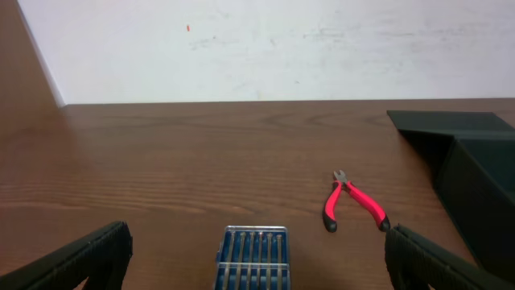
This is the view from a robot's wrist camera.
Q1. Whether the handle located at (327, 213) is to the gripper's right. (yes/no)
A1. Yes

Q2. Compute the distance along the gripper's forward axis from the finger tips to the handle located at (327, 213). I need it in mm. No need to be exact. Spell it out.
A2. One hundred sixty-six millimetres

